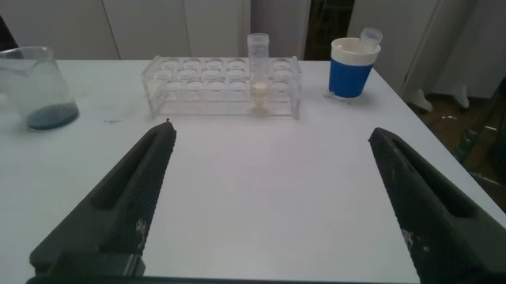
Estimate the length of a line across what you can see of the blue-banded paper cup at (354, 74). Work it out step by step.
True span ≈ 10.2 cm
Edge pixels: (353, 97), (356, 38)
Apparent span = √((356 - 353)² + (97 - 38)²) = 59 px
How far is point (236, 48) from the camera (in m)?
1.099
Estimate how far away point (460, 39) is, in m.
1.573
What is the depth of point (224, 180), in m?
0.312
